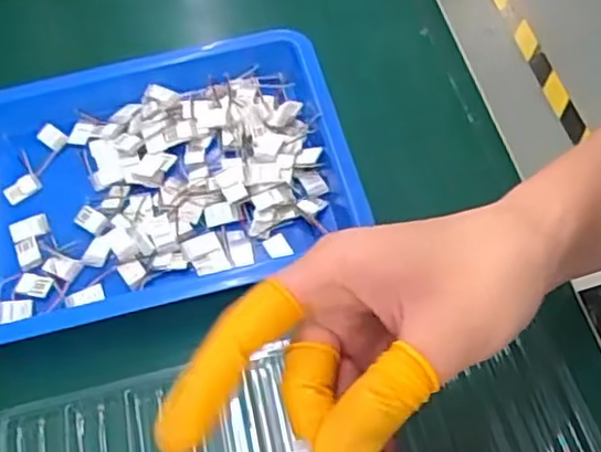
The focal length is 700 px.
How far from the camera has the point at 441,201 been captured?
0.445m

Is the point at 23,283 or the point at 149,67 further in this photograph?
the point at 149,67

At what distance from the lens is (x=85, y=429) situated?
1.078ft

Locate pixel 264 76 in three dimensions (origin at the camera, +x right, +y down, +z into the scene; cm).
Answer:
(-2.2, -9.3, 43.9)

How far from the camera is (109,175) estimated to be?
40.6 centimetres

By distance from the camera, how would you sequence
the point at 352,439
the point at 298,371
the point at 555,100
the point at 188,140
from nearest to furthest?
the point at 352,439
the point at 298,371
the point at 188,140
the point at 555,100

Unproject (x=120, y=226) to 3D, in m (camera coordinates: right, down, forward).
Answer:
(-0.098, 0.000, 0.386)

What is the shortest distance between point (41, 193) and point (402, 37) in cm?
25.1

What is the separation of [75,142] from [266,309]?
0.243 m

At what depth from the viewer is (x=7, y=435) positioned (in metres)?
0.326

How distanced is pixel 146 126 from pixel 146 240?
0.260 ft

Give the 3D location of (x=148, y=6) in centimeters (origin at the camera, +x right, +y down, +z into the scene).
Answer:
(-11.5, -16.6, 53.3)

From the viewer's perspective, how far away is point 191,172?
1.325 ft

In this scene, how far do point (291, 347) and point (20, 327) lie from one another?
16.4cm

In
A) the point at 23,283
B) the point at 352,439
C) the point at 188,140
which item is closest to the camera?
the point at 352,439

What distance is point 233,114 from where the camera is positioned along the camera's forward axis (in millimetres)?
416

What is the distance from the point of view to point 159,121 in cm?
41.9

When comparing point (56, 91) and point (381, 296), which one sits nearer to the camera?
point (381, 296)

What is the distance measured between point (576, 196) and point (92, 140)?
0.932 ft

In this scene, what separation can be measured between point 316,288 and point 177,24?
361 millimetres

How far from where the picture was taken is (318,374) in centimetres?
23.4

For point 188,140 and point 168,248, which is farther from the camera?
point 188,140

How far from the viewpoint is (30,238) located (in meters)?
0.386
